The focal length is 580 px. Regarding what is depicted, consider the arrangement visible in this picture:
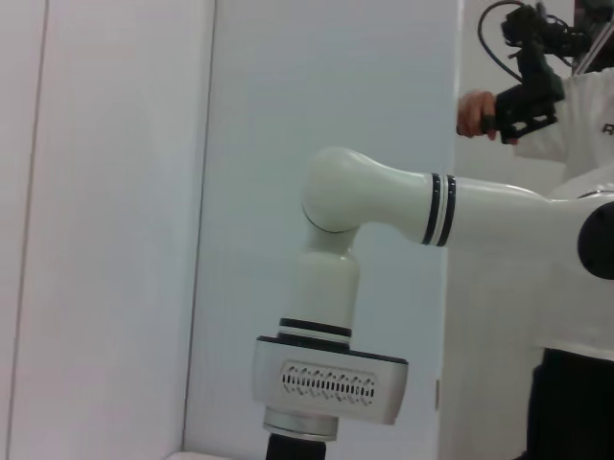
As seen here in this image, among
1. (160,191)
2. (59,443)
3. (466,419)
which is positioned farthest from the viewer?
(466,419)

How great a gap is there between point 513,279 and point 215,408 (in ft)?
3.577

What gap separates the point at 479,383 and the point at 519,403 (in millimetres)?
123

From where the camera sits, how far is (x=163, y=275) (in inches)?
32.66

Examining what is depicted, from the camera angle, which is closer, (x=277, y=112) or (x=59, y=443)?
(x=59, y=443)

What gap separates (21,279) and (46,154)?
124mm

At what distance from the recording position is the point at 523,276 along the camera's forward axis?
1693 mm

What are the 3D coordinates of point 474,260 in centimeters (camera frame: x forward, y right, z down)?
(171.7, 50.9, 8.2)

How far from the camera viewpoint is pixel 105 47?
661 mm

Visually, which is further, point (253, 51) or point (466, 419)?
point (466, 419)

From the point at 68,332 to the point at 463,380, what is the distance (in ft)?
4.395

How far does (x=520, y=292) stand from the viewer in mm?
1694

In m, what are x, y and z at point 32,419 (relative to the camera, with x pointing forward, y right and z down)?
(0.590, -0.268, 0.188)

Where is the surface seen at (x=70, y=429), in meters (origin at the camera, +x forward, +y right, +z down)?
(0.653, -0.254, 0.219)

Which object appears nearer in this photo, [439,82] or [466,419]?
[439,82]

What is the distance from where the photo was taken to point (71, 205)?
625 mm

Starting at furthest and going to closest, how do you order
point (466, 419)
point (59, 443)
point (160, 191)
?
point (466, 419) > point (160, 191) > point (59, 443)

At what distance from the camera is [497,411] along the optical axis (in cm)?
170.1

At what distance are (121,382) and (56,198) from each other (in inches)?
10.60

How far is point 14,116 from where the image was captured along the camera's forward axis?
539 mm

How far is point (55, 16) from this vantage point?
0.581 m

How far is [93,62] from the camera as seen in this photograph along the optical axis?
0.644 metres

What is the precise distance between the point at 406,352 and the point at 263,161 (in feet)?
1.172
